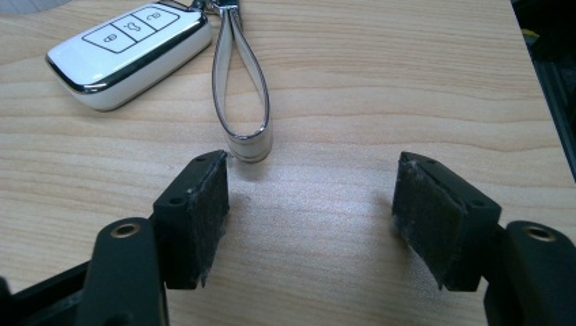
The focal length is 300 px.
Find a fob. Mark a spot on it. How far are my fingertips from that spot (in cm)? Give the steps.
Where the fingertips would meet: pixel (310, 180), depth ≈ 11.2 cm
Fob: pixel (109, 64), depth ≈ 12.0 cm
Ahead = object depth − fingertip depth = 12.0 − 11.2 = 0.8 cm
Right of the fingertips ≈ -8.2 cm
Down from the fingertips ≈ -4.7 cm
Distance = √(ahead² + right² + down²) = √(0.8² + (-8.2)² + (-4.7)²) = 9.5 cm
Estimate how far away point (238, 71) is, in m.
0.14
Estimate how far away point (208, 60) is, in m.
0.14
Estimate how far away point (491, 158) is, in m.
0.12
